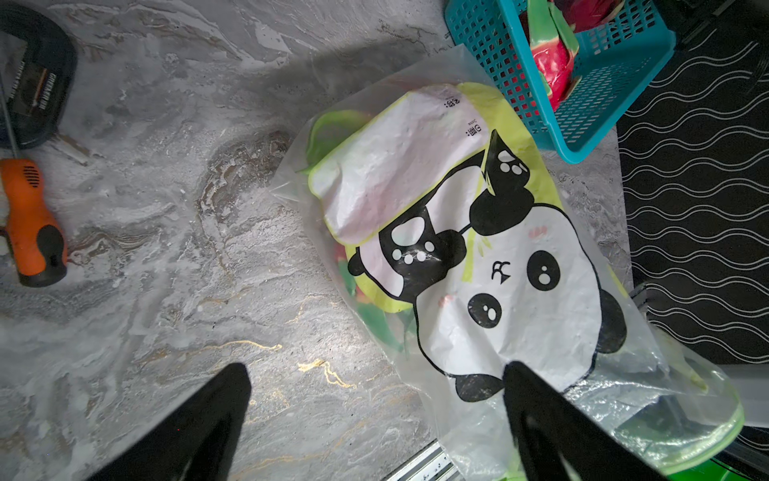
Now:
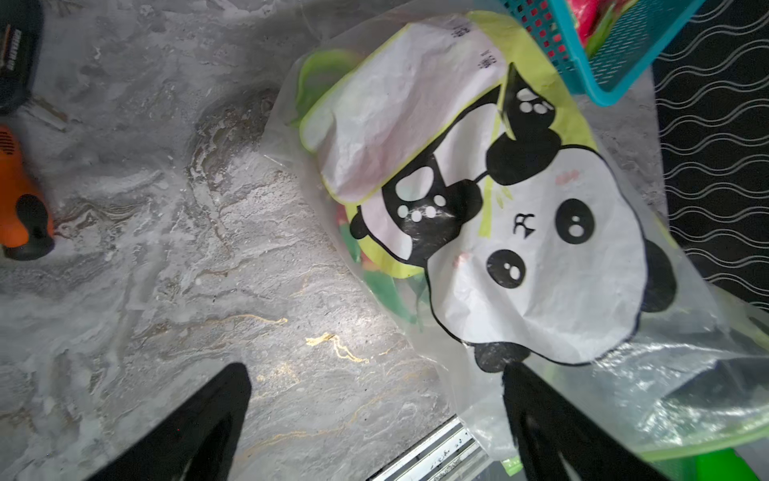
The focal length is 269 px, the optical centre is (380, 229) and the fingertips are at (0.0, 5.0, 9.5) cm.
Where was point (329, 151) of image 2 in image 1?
[334, 198]
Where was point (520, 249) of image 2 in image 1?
[497, 293]
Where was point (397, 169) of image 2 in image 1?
[393, 217]
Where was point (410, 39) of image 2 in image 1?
[409, 105]
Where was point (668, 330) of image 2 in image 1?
[618, 370]
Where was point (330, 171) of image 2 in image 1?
[333, 215]
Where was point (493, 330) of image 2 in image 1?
[473, 364]
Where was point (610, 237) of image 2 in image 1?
[572, 286]
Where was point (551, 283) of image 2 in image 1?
[522, 325]
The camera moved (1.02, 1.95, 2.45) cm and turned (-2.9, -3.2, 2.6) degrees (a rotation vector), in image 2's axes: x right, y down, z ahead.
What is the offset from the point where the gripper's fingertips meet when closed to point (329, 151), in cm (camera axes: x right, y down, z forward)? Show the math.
Match in image 1: (334, 198)
Lens distortion: small, but non-square pixels can throw off triangulation
Depth by eye ≈ 19.6 cm
Right of the camera ≈ -3.7 cm
Down from the camera ≈ -5.3 cm
Offset = (right, down, depth) − fingertips = (-3.7, -5.3, 19.6) − (0.0, 5.0, 9.5) = (-3.7, -10.3, 10.1) cm
Is that point where the fingertips would close? no
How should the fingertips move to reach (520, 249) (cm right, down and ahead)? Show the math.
Match in image 1: (497, 293)
Lens distortion: small, but non-square pixels can throw off triangulation
Depth by eye ≈ 18.7 cm
Right of the camera = (x − centre x) × depth / focal length = (520 − 380) × 18.7 / 269 = 9.7 cm
Down from the camera = (y − centre y) × depth / focal length = (249 − 229) × 18.7 / 269 = 1.4 cm
Offset = (right, down, depth) − fingertips = (9.7, 1.4, 18.7) − (0.0, 5.0, 9.5) = (9.7, -3.6, 9.2) cm
Is that point where the fingertips would close? no
